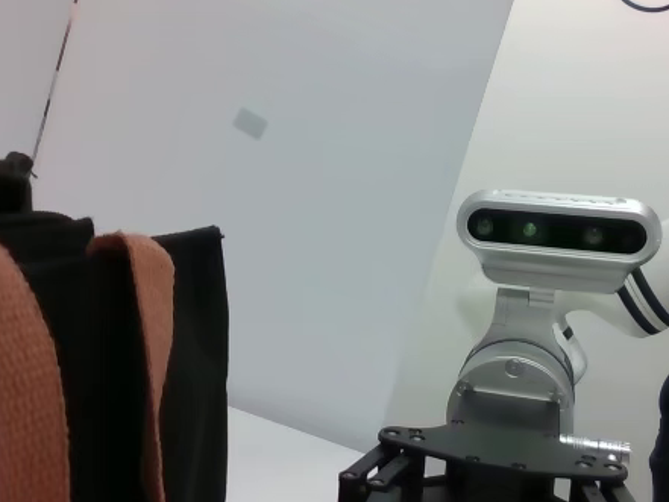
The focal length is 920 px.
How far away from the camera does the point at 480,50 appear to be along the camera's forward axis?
0.835 m

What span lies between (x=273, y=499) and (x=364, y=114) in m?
0.367

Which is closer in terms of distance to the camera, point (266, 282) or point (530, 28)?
point (266, 282)

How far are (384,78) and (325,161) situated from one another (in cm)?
9.2

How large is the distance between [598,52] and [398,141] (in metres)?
0.815

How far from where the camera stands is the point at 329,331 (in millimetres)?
866

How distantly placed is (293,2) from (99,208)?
260mm

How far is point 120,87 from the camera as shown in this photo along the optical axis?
855 mm

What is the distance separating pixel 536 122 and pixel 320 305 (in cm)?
82.2

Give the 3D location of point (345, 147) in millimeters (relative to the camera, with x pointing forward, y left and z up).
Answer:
(850, -10, 95)

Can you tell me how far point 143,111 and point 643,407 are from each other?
4.291ft

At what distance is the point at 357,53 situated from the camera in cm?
84.1

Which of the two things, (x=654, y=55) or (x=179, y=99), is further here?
(x=654, y=55)

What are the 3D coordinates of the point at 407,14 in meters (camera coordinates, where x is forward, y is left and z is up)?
(0.835, -0.065, 0.212)

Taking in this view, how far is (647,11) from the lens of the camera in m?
1.485

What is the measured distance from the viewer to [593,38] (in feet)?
5.031

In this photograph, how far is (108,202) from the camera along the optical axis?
0.859 meters

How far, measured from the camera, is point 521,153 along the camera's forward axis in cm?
156.6

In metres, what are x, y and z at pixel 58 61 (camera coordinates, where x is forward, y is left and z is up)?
(0.855, 0.255, 0.175)

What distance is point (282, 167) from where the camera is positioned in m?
0.855

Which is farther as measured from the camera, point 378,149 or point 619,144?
point 619,144
